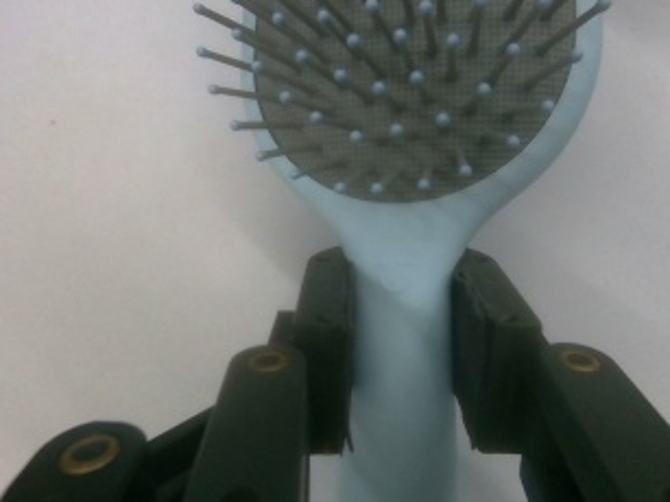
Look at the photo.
So how far away from us is pixel column 489, row 374 in this picture? Answer in a sentence.
In this image, the depth of pixel column 489, row 374 is roughly 7.1 cm.
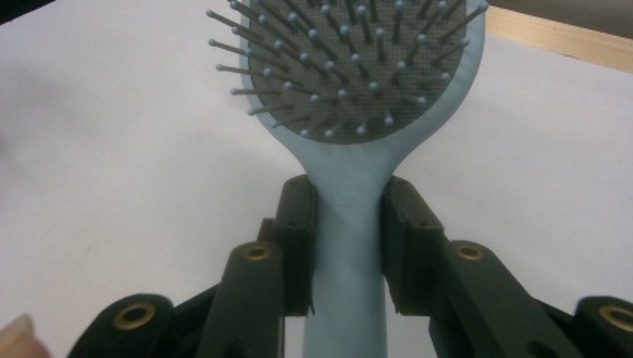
So how far away from us is pixel column 90, row 275 in this picture? Answer in a sentence.
In this image, the depth of pixel column 90, row 275 is roughly 19.4 cm.
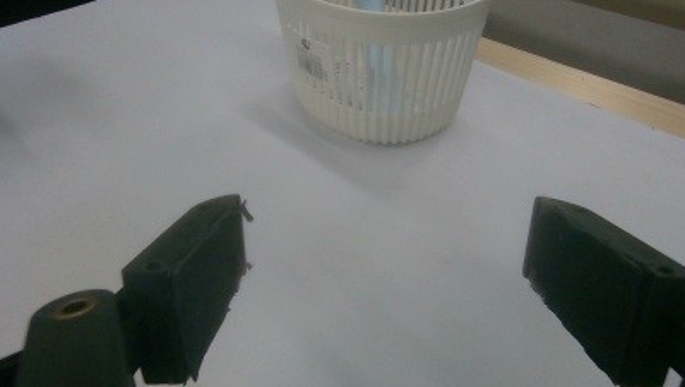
So how far away from us is pixel column 591, row 257 in this picture? Answer in a sentence.
In this image, the depth of pixel column 591, row 257 is roughly 7.4 cm.
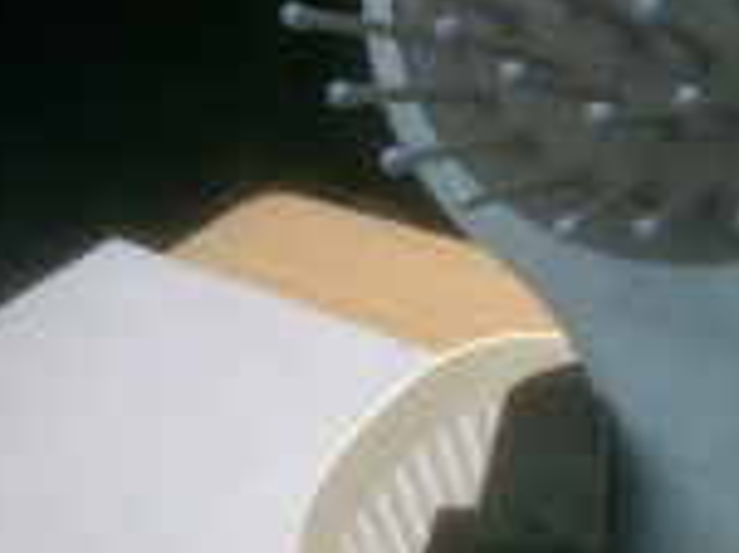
So how far away from us is pixel column 335, row 281 in this picture? Answer in a sentence.
In this image, the depth of pixel column 335, row 281 is roughly 54.7 cm.
